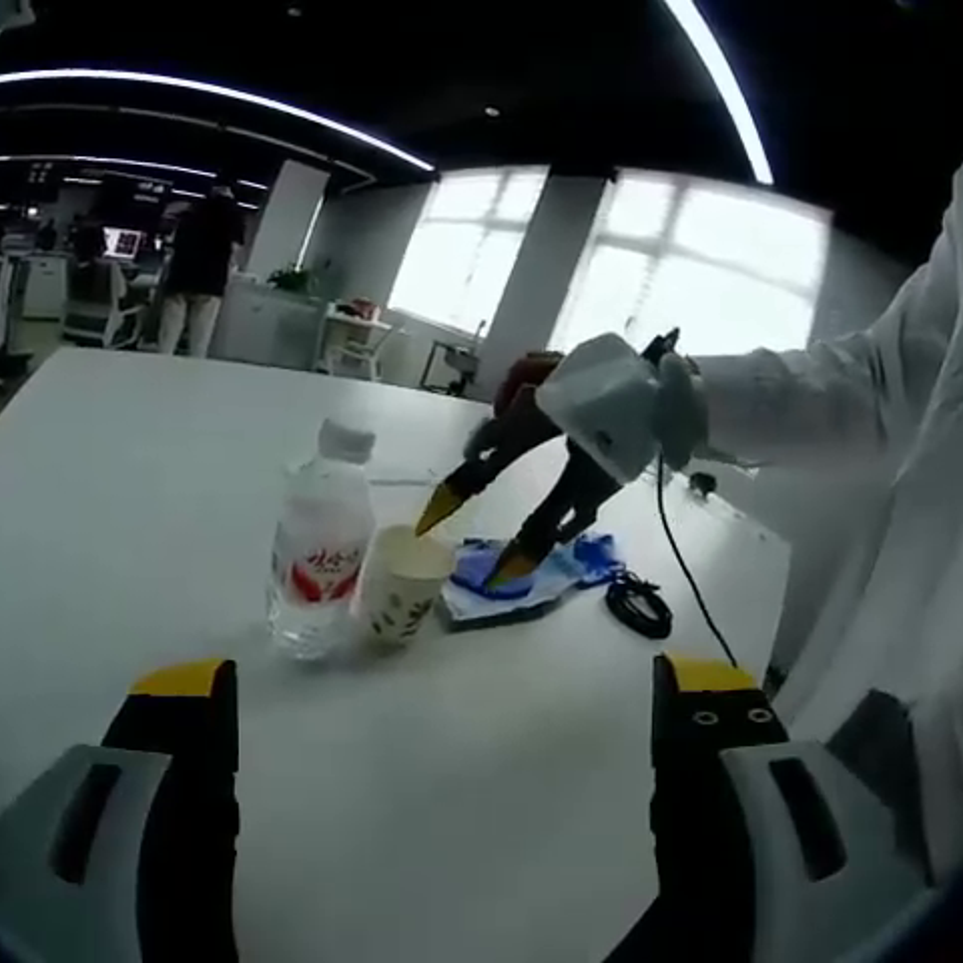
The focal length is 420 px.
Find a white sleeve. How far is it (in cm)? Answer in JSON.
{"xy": [777, 420], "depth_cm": 22.7}
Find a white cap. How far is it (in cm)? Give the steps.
Location: (344, 442)
Opposite edges: (320, 435), (369, 451)
Span in the image = sqrt((369 - 320)^2 + (451 - 435)^2) = 52 px
Actual span: about 3.0 cm
Distance from the camera = focal length * actual span / span in the image = 420 * 3.0 / 52 = 24.2 cm
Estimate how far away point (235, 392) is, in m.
0.756
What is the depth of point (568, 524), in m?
0.282
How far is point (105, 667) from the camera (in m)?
0.189
